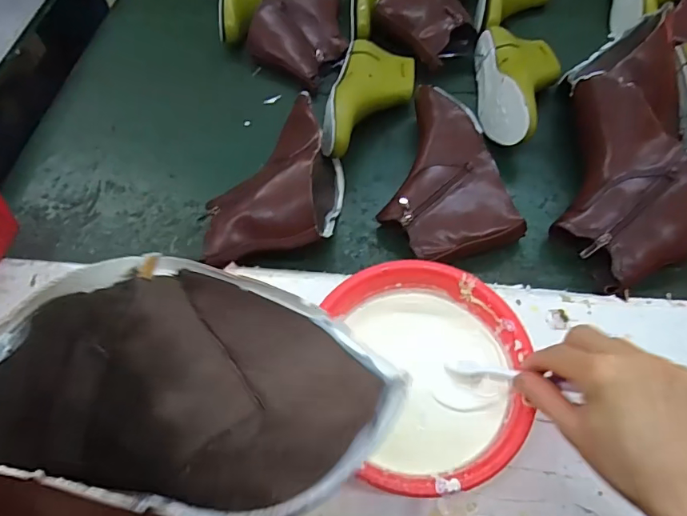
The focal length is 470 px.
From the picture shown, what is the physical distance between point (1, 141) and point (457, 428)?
3.798ft

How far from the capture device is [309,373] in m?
0.284

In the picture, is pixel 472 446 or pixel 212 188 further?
pixel 212 188

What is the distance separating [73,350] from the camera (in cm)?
22.8

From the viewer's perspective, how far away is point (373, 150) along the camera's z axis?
65.1 cm

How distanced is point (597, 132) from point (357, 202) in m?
0.307

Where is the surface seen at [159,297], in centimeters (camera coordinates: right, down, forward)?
(-9.3, 2.0, 23.8)

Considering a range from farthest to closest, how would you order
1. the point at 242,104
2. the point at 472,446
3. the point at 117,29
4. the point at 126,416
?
the point at 117,29
the point at 242,104
the point at 472,446
the point at 126,416

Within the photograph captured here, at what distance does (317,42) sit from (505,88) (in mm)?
314

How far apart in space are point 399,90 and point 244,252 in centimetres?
33.4

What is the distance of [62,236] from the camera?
606 millimetres

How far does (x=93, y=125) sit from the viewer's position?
0.707 metres

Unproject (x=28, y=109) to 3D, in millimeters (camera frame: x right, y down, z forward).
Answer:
(-729, -344, 1098)

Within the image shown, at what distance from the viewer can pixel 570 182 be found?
1.995 feet

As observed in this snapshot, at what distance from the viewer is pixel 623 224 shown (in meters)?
0.511

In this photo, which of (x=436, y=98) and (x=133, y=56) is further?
(x=133, y=56)

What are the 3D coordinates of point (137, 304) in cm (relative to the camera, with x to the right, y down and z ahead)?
(-10.2, 2.3, 23.3)

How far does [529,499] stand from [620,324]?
195 millimetres

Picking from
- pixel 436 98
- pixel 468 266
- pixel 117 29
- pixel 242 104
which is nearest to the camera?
pixel 468 266

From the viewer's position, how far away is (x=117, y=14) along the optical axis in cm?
86.5

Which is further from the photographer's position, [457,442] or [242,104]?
[242,104]

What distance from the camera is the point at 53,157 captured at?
0.690 metres

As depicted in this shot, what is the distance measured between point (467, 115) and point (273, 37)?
35.4cm
